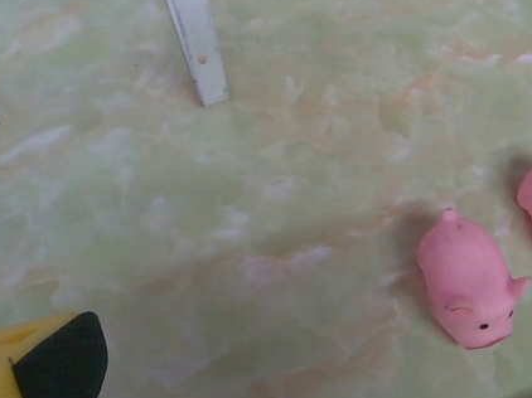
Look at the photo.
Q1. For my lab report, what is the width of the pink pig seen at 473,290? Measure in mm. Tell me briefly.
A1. It measures about 44 millimetres.

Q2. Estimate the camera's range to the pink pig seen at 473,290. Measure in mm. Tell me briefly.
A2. Roughly 170 millimetres.

